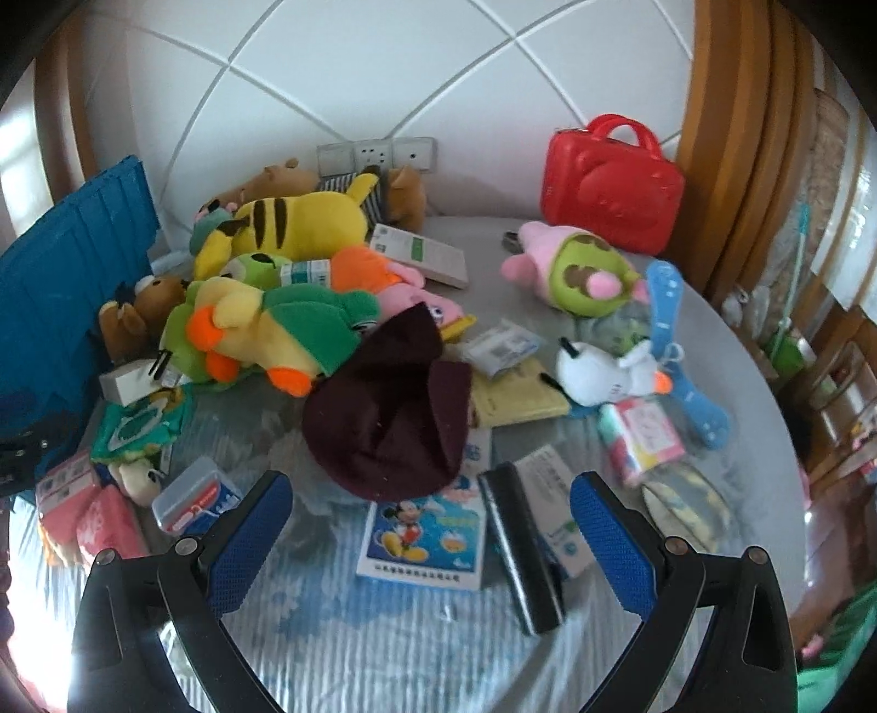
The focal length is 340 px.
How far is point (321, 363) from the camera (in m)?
0.285
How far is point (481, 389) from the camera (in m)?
0.346
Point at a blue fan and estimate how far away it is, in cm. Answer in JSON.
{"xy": [666, 306], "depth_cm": 35.0}
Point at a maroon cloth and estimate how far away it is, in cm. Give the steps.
Pixel: (395, 406)
Opposite edges: (324, 469), (468, 365)
Size in the image = sqrt((468 - 324)**2 + (469 - 365)**2) = 178 px
True size ~ 16.0 cm
Distance from the camera = focal length * true size / size in the image = 340 * 16.0 / 178 = 30.6 cm
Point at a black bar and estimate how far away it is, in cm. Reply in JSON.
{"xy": [521, 554], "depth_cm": 22.8}
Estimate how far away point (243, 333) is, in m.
0.262
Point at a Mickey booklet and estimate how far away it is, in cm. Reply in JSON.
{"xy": [422, 538], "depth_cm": 25.3}
